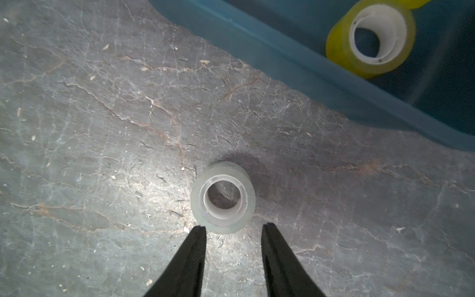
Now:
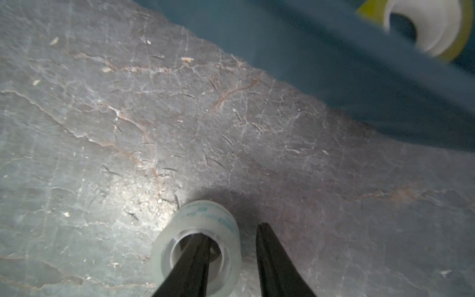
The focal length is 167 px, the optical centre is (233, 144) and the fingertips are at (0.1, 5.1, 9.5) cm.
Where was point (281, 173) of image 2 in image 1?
[274, 149]
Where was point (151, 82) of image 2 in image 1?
[177, 79]
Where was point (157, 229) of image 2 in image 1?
[181, 189]
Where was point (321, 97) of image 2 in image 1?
[305, 92]
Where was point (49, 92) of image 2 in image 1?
[102, 85]
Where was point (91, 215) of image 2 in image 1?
[131, 178]
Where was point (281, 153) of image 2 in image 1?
[274, 134]
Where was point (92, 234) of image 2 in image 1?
[132, 192]
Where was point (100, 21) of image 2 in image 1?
[140, 32]
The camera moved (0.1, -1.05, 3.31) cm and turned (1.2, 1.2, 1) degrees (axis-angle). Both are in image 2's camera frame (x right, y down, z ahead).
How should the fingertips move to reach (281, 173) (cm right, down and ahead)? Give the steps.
Same point in image 1: (274, 149)
Lens distortion: small
Corrected for the turn = (274, 149) rotated by (-1.2, -1.2, -1) degrees = (270, 152)
Parallax in y = 152 − 173 = -21 px
Pixels from centre = 152 − 144 = 8 px
Depth = (focal length × move down − pixels from centre × move ahead) ÷ parallax = (167 × (-1.05) − 8 × 3.31) ÷ (-21) = (-175.35 − 26.48) ÷ (-21) = -201.83 ÷ (-21) = 9.6 cm
Right of the camera ≈ 2.7 cm
Down from the camera ≈ 1.5 cm
From the fingertips = (right, down, depth) − fingertips = (2.7, 1.5, 9.6) − (0.1, 5.1, 9.5) = (2.6, -3.6, 0.1) cm
If I closed now, would that point be between the fingertips? no
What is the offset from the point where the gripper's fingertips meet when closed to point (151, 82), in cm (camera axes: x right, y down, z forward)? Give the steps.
Same point in image 1: (177, 79)
Lens distortion: small
Corrected for the turn = (177, 79) rotated by (-1.2, -1.2, -1) degrees = (172, 84)
Parallax in x = 172 − 151 = 21 px
Pixels from centre = 172 − 233 = -61 px
Depth = (focal length × move right − pixels from centre × move ahead) ÷ parallax = (167 × 0.1 − (-61) × 3.31) ÷ 21 = (16.7 − (-201.91)) ÷ 21 = 218.61 ÷ 21 = 10.4 cm
Right of the camera ≈ -5.2 cm
Down from the camera ≈ -3.6 cm
From the fingertips = (right, down, depth) − fingertips = (-5.2, -3.6, 10.4) − (0.1, 5.1, 9.5) = (-5.3, -8.7, 0.9) cm
If I closed now, would that point be between the fingertips? no
